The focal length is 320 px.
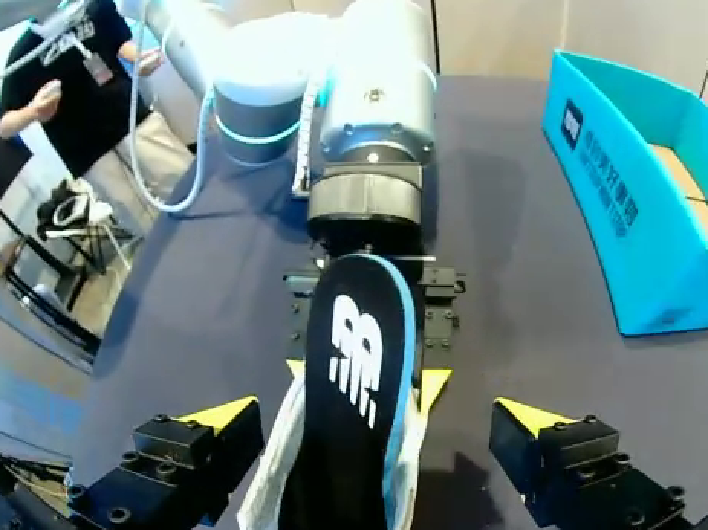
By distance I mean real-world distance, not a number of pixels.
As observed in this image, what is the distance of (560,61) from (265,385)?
532 mm

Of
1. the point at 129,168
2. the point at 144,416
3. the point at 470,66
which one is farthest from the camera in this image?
the point at 470,66

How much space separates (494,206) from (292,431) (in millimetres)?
313

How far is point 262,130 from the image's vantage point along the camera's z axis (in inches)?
11.39

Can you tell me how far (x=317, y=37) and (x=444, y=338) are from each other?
0.271m

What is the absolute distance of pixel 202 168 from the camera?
1.242 ft

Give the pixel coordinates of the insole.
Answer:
(347,417)

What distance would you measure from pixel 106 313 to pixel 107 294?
16.1 centimetres

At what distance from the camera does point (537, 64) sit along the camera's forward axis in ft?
3.760

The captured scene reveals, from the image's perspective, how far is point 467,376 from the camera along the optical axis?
0.244m

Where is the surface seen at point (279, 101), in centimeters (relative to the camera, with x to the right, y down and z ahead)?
(-6.7, -14.3, 25.0)

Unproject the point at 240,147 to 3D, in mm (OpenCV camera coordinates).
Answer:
(-123, -128, 317)

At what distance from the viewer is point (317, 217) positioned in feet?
0.566

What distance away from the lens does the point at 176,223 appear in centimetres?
45.8

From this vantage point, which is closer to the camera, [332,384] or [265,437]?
[332,384]

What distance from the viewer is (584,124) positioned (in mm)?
279

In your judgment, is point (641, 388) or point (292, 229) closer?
point (641, 388)

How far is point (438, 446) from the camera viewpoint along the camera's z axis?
21.6 centimetres
